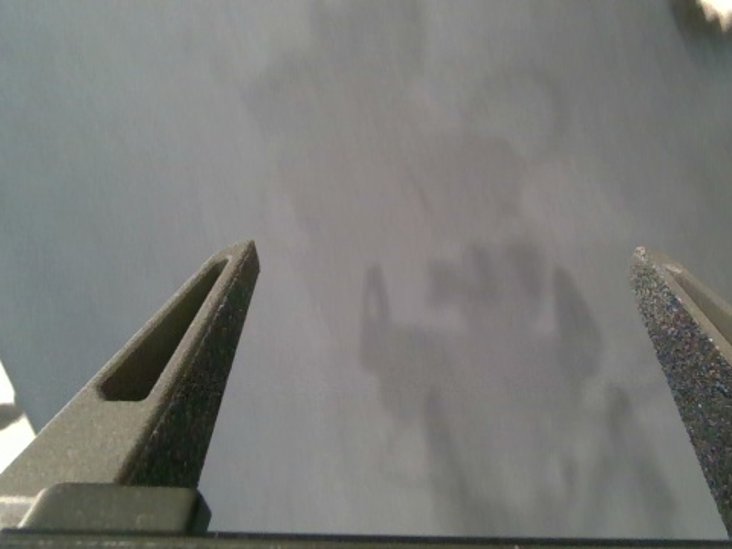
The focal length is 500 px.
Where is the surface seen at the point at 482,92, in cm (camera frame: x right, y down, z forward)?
(6.3, -9.8, 26.2)

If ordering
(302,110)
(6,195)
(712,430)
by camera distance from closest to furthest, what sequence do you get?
(712,430)
(302,110)
(6,195)

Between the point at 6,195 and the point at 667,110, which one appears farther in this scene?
the point at 6,195

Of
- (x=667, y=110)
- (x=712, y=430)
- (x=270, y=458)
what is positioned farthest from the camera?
(x=270, y=458)

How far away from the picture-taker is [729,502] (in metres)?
0.08

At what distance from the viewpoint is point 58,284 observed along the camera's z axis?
1.072 ft

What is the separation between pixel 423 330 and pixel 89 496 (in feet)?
0.75

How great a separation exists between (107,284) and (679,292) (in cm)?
31.6

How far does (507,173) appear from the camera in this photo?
26.3cm

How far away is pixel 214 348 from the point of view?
9.8 cm

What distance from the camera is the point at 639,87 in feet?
0.80

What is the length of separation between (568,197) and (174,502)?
0.804 feet

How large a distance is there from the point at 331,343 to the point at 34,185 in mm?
214

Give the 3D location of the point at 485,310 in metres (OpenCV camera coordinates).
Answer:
(0.067, 0.020, 0.273)

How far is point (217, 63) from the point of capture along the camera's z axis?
0.29 meters

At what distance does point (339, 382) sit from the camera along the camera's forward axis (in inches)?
11.62

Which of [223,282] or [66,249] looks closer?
[223,282]

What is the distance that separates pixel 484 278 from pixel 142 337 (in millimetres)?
207

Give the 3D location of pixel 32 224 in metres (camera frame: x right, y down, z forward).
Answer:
(-0.210, -0.031, 0.327)

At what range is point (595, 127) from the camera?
251mm

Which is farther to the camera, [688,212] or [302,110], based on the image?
[302,110]

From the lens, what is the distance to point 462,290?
0.901ft

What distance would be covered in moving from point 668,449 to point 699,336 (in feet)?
0.70
